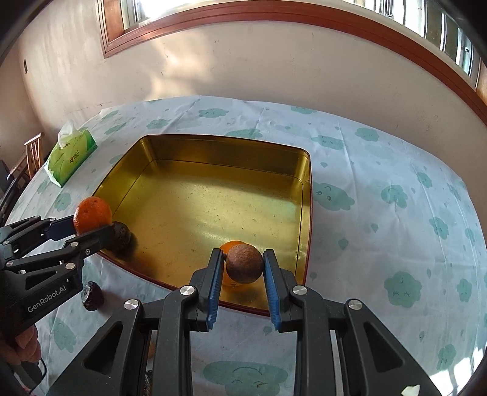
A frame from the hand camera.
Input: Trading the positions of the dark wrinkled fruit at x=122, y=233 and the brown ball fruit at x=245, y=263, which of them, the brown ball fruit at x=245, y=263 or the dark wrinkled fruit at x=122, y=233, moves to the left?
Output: the brown ball fruit
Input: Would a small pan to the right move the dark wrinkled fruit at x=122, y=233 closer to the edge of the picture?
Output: yes
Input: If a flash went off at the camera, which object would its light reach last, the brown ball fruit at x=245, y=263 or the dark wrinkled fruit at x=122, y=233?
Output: the dark wrinkled fruit
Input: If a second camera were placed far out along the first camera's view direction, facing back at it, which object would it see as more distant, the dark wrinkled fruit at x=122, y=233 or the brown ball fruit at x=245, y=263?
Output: the brown ball fruit
